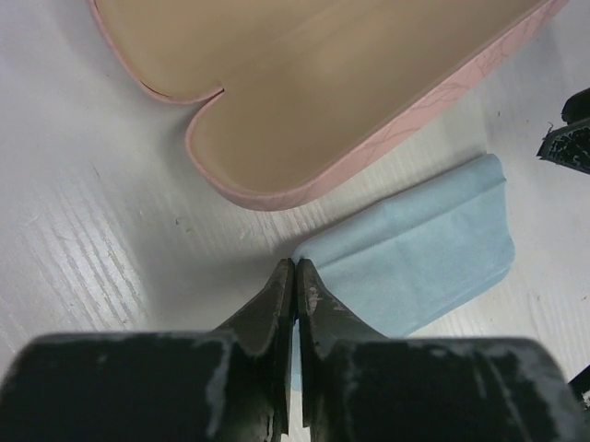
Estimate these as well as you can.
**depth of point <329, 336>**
About 7.4 cm.

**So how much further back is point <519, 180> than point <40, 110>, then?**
Roughly 7.4 cm.

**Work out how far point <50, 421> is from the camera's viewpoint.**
The camera is 2.9 cm from point <50, 421>.

